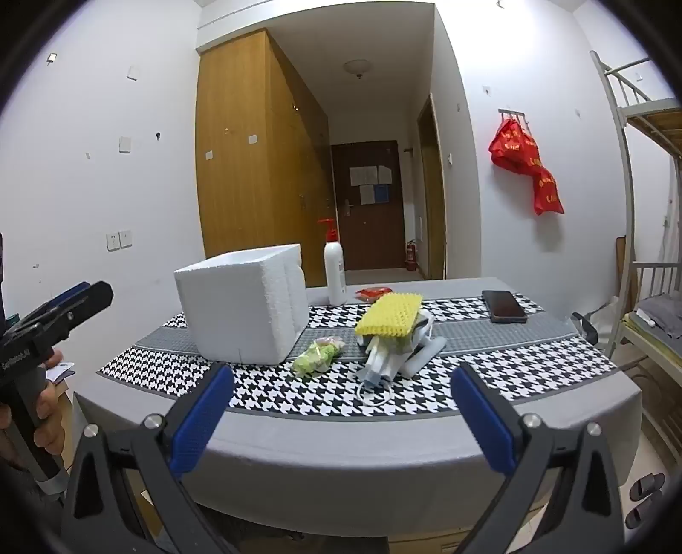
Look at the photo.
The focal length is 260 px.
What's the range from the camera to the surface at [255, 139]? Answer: I'd estimate 145 centimetres.
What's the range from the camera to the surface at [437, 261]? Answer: I'd estimate 291 centimetres.
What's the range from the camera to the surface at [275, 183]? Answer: I'd estimate 163 centimetres.
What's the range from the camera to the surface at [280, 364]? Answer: I'd estimate 39 centimetres.
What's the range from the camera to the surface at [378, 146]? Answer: I'd estimate 360 centimetres.
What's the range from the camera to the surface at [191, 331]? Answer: I'd estimate 39 centimetres.
